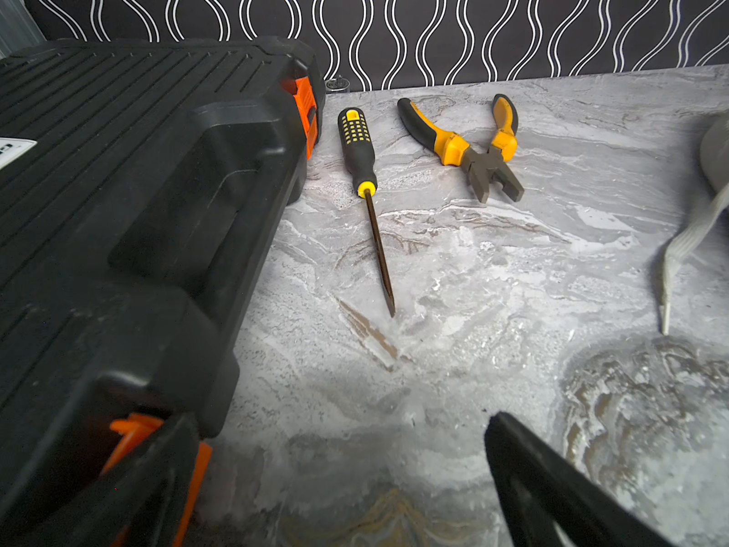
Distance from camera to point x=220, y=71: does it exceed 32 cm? no
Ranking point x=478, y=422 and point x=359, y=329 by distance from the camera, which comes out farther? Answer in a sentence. Point x=359, y=329 lies farther out.
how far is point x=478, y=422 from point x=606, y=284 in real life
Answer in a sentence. That's roughly 11.9 cm.
